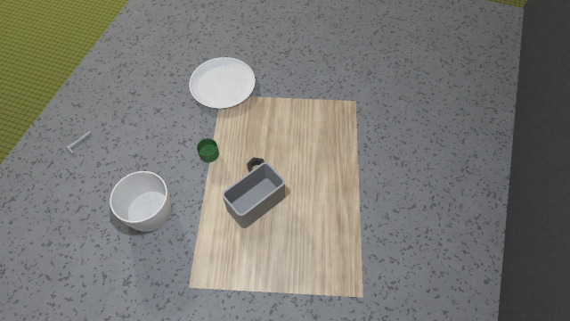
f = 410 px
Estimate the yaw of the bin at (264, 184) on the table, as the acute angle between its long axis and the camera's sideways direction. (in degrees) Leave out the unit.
40
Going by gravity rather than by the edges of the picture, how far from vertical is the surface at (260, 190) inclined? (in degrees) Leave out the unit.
89
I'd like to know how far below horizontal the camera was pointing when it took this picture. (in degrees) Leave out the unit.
60
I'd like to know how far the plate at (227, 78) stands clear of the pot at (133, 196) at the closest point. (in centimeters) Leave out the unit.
23
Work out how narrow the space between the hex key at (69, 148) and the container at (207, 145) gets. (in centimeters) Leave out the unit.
27
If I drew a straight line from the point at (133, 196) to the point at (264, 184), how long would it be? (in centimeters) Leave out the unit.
28
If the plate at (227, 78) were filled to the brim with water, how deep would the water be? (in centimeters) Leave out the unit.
1
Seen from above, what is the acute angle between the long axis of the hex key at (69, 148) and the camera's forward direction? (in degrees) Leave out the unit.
44
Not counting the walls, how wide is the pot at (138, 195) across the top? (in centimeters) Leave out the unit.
11
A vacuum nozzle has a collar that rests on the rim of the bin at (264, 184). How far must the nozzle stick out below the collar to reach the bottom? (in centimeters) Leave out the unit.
6
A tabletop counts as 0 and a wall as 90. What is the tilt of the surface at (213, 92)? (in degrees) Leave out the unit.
0
